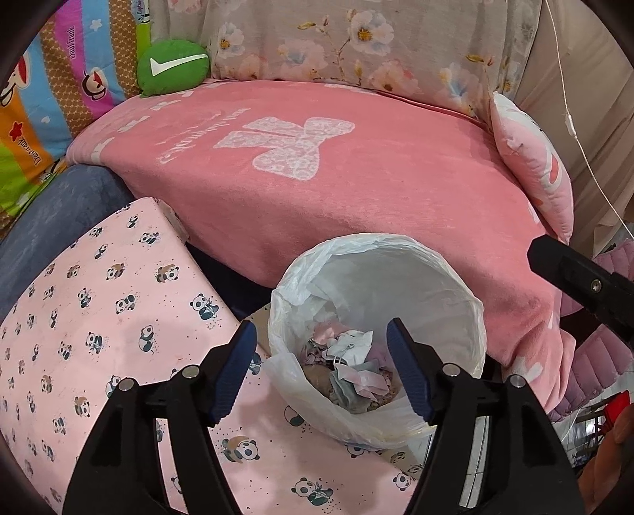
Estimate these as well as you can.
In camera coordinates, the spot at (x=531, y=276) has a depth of 279 millimeters.
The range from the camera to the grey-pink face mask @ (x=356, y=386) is 331 millimeters.
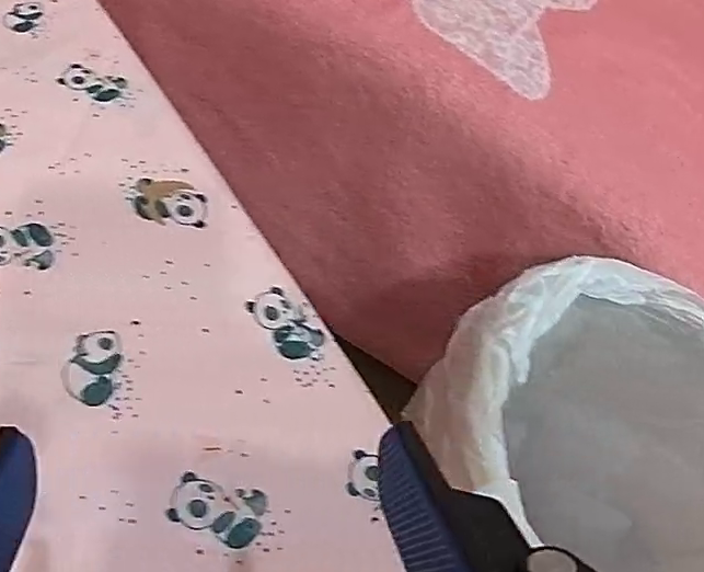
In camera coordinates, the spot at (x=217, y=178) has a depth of 319 millimeters.
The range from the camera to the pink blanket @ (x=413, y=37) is 381 millimeters.
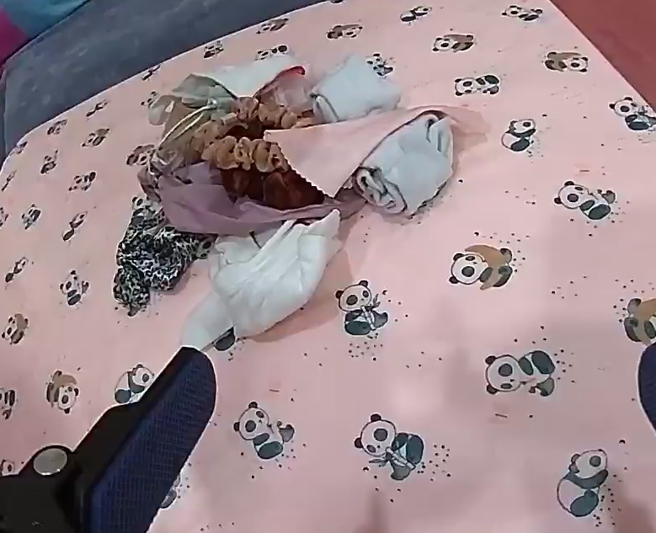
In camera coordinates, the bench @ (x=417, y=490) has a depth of 225 millimeters.
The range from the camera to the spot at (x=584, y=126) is 306 millimeters.
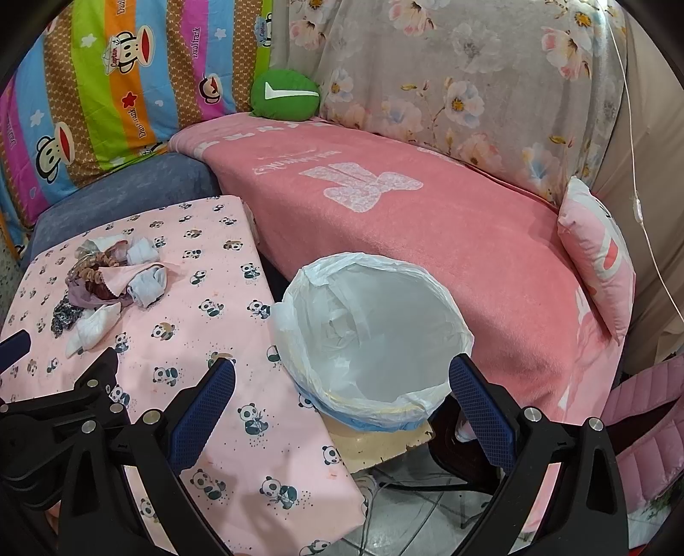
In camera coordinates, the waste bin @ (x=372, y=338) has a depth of 514 millimeters.
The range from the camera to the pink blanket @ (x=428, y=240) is 437 millimeters.
